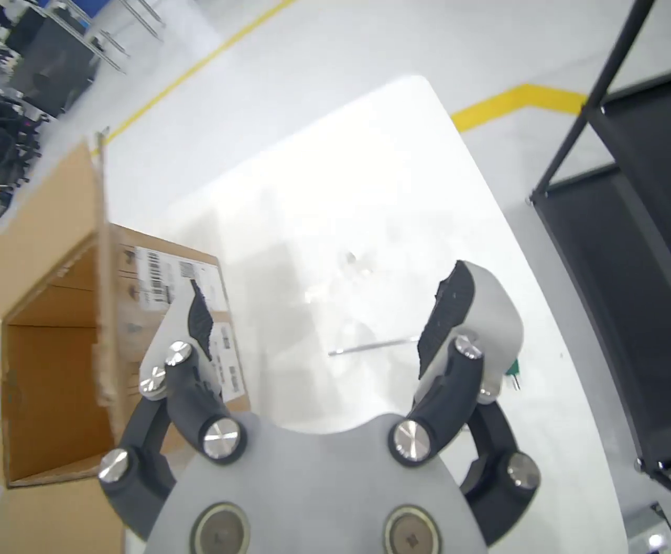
Is the surface at (x=566, y=328) farther from the camera than the surface at (x=228, y=432)?
Answer:
Yes
What's the distance from my viewpoint to the surface at (x=341, y=93)?
Answer:
1156 millimeters
How distant is the surface at (x=566, y=328) from the surface at (x=192, y=166)?
Answer:
1818 millimeters
